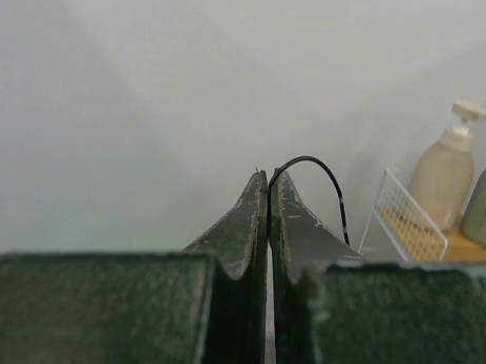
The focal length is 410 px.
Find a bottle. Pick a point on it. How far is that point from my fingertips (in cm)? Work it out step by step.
Where the fingertips would meet: at (269, 182), depth ~ 14.9 cm
Bottle: at (443, 174), depth ~ 62.0 cm
Forward = object depth - fingertip depth = 62.0 - 14.9 = 47.1 cm
Right of the fingertips ~ 25.5 cm
Down from the fingertips ~ 5.0 cm
Total distance = sqrt(forward**2 + right**2 + down**2) = sqrt(47.1**2 + 25.5**2 + 5.0**2) = 53.8 cm
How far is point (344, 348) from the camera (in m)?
0.030
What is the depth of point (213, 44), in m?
0.665
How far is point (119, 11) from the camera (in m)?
0.615
